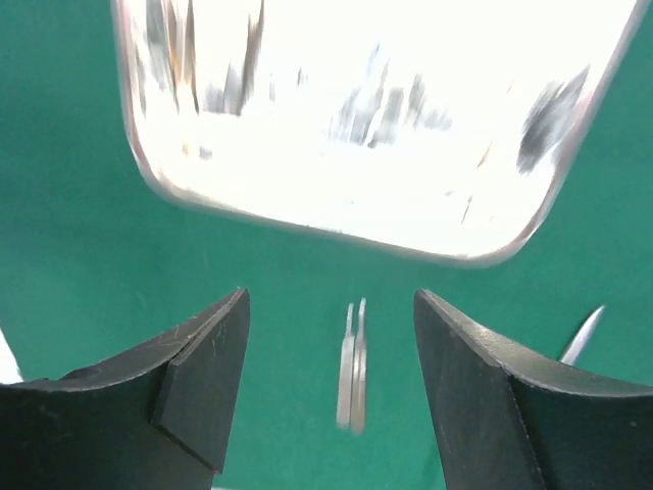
the spot at pixel [119, 146] depth beyond the spot at pixel [262, 76] = 0.036 metres.
depth separation the spot at pixel [102, 379] to the spot at pixel [169, 287] = 0.237 metres.
the spot at pixel [203, 204] camera range = 0.264 metres.
lens-to-spot at pixel [77, 25] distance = 0.223 metres.
the spot at pixel [12, 277] camera distance = 0.331 metres.
